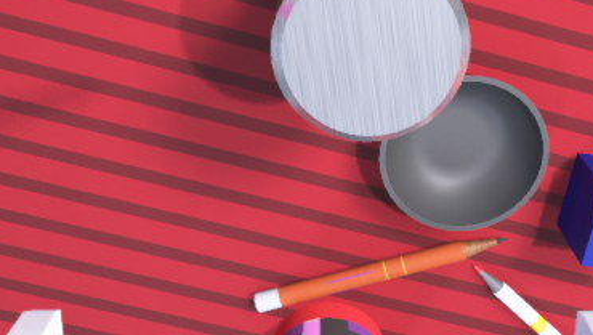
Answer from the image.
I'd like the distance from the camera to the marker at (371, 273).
Somewhere near 441 mm.
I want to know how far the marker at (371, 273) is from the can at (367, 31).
Around 193 mm, point to point.
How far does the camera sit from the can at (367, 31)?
281 mm from the camera.
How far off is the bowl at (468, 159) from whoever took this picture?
Estimated at 417 mm.
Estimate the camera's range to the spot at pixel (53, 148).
I'd estimate 425 mm.
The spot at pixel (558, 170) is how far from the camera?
Somewhere near 423 mm.
